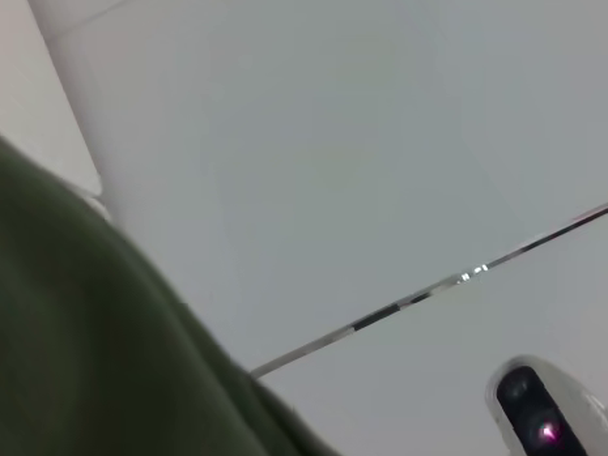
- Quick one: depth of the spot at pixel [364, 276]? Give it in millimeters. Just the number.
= 628
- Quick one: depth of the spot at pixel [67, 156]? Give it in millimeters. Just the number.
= 629
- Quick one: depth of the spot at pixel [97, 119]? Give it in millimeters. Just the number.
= 691
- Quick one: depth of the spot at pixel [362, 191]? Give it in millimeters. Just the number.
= 638
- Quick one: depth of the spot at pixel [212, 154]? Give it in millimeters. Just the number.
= 666
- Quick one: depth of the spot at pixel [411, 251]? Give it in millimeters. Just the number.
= 624
